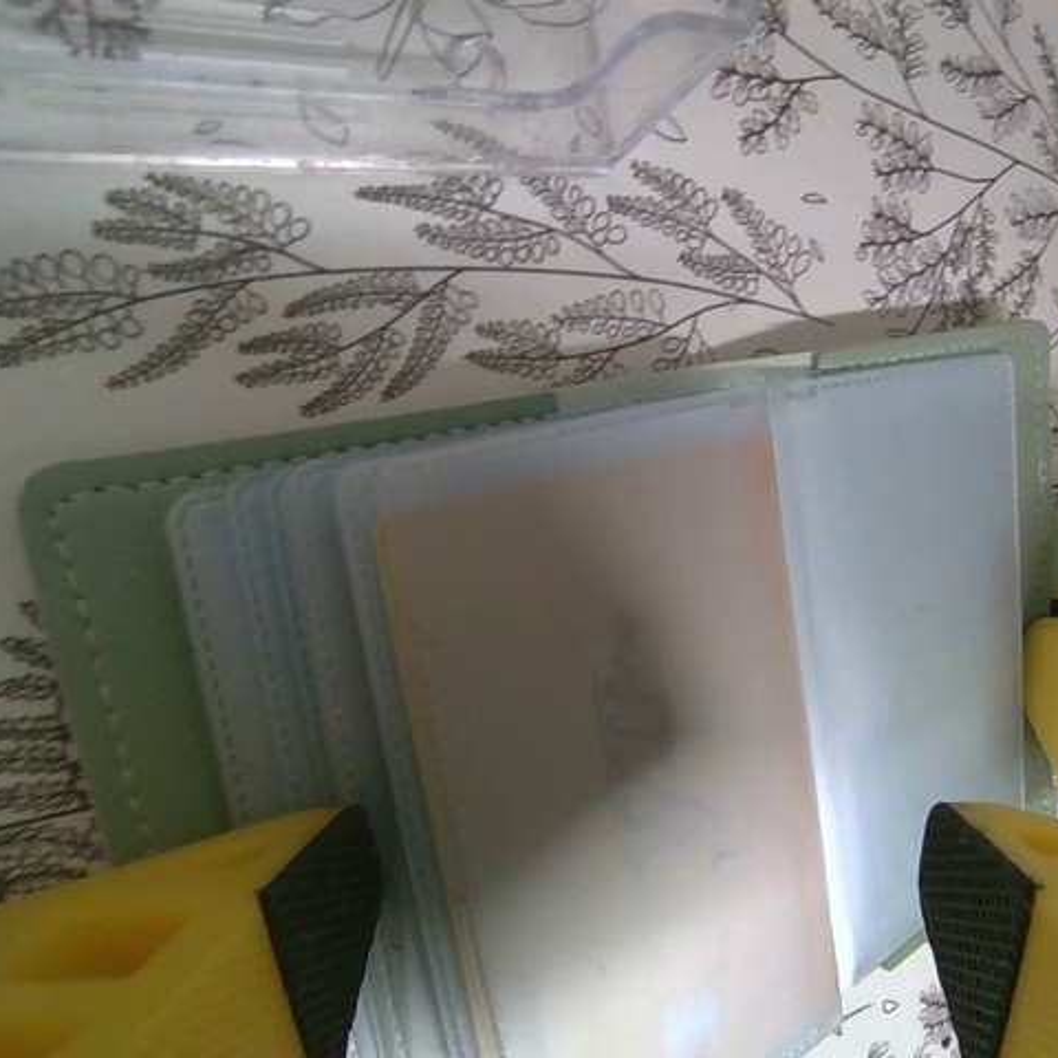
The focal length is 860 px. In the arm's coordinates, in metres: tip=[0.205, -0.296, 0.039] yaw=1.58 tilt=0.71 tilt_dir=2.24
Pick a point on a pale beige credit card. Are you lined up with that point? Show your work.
Pale beige credit card: at (605, 730)
Where the gripper would land if lowered vertically: (587, 810)
Gap right in the picture ≈ 0.002 m
Gap up in the picture ≈ 0.009 m
Picture right, in the arm's axes = (cos(yaw), sin(yaw)) = (cos(1.58), sin(1.58)) = (-0.009, 1.000)
Picture up, in the arm's axes = (-sin(yaw), cos(yaw)) = (-1.000, -0.009)
Move = gap right × picture right + gap up × picture up = 0.002 × (-0.009, 1.000) + 0.009 × (-1.000, -0.009) = (-0.009, 0.002) m
New position = tip + move = (0.205, -0.296) + (-0.009, 0.002) = (0.196, -0.294) m
Distance to move = √((-0.009)² + 0.002²) = 0.009 m
Lined up (within 0.02 m)? 0.009 < 0.02, so yes
